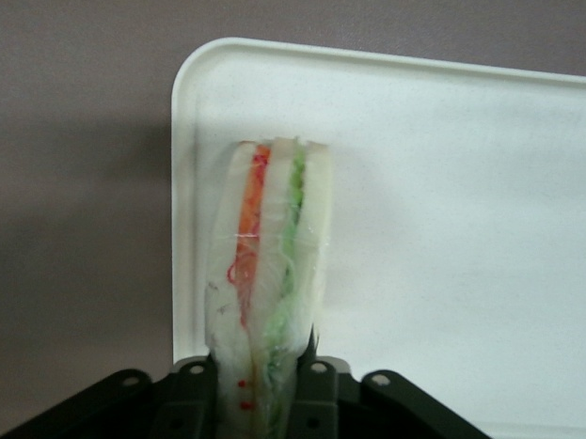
Operator: How far off is the sandwich at (x=266, y=275) from whoever took this picture?
1) 13 centimeters 2) 22 centimeters 3) 7 centimeters
Robot: 1)
Operator: The spot at pixel (x=92, y=30) and the spot at pixel (x=370, y=307): which is further from the camera?
1) the spot at pixel (x=92, y=30) 2) the spot at pixel (x=370, y=307)
Robot: 2)
Operator: What's nearer the camera in this picture, the spot at pixel (x=549, y=182) or the spot at pixel (x=187, y=427)?
1) the spot at pixel (x=549, y=182) 2) the spot at pixel (x=187, y=427)
Robot: 2)
Operator: How far back from the lens is the cream tray at (x=444, y=200)?
1) 22 centimeters 2) 48 centimeters
Robot: 1)
Operator: Is the spot at pixel (x=240, y=52) nearer than 9 centimeters to the camera or not?
1) Yes 2) No
Robot: 2)
Operator: How far is the spot at pixel (x=346, y=223) away from the cream tray at (x=444, y=200)?
1) 3 centimeters 2) 6 centimeters
Robot: 2)
Operator: Range to the spot at pixel (x=346, y=223)?
1) 49 centimeters 2) 23 centimeters
Robot: 2)
Operator: From where this photo was taken, how far away is the spot at pixel (x=211, y=22)?
1) 88 centimeters 2) 9 centimeters 3) 19 centimeters 4) 41 centimeters
Robot: 3)
